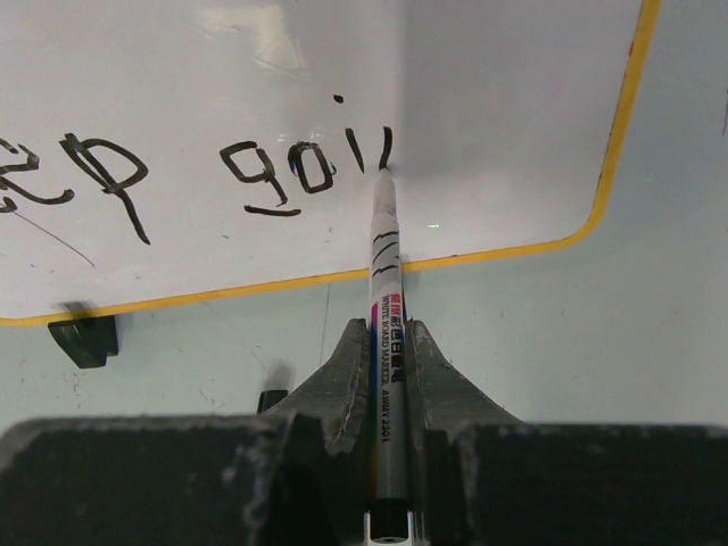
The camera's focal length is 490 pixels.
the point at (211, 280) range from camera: 22.6 cm
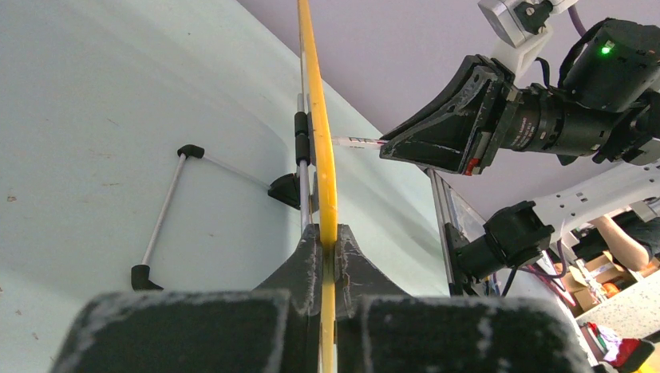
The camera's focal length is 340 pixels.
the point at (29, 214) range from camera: 21.0 cm
